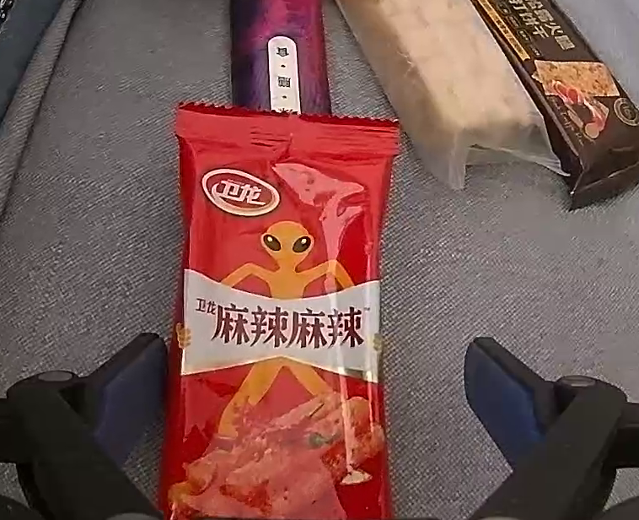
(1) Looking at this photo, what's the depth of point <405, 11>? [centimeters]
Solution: 20.6cm
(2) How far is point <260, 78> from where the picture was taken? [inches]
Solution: 8.0in
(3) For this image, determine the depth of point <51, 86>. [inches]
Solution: 8.0in
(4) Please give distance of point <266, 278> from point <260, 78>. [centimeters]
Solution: 7.7cm
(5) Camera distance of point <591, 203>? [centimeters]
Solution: 21.8cm
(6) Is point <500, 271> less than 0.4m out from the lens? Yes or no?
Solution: Yes
